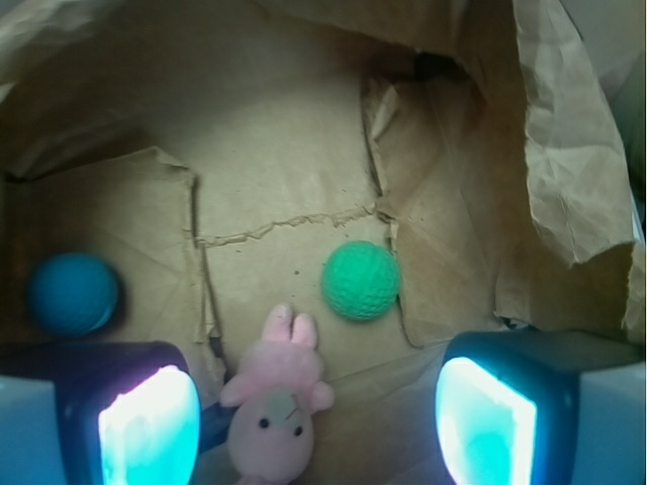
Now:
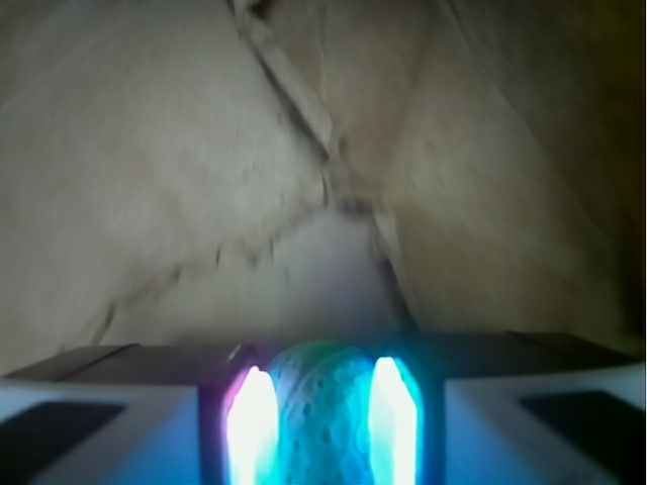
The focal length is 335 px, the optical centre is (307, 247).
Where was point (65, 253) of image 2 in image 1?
[261, 194]
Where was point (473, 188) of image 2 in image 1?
[434, 226]
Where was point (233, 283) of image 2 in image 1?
[325, 230]
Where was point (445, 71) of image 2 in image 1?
[438, 175]
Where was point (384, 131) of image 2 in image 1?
[405, 191]
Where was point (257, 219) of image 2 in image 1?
[343, 208]
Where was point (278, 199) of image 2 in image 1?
[354, 203]
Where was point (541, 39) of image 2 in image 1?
[483, 174]
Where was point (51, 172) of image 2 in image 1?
[267, 160]
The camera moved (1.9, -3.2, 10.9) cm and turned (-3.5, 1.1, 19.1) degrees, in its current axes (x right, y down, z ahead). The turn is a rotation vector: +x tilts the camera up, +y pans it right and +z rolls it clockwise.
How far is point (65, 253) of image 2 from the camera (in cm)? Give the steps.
Same point in image 1: (261, 194)
Lens distortion: too large to triangulate
Estimated depth ≈ 7.7 cm
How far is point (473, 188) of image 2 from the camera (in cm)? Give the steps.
Same point in image 1: (434, 226)
Lens distortion: small
Without the rotation = (434, 226) rotated by (3.5, -1.1, -19.1) degrees = (411, 166)
Shift in x = 411 − 473 = -62 px
Pixels from centre = 411 − 307 = 104 px
Depth = (focal length × move right − pixels from centre × move ahead) ÷ shift = (335 × 1.9 − 104 × 10.9) ÷ (-62) = (636.5 − 1133.6) ÷ (-62) = -497.1 ÷ (-62) = 8.0 cm
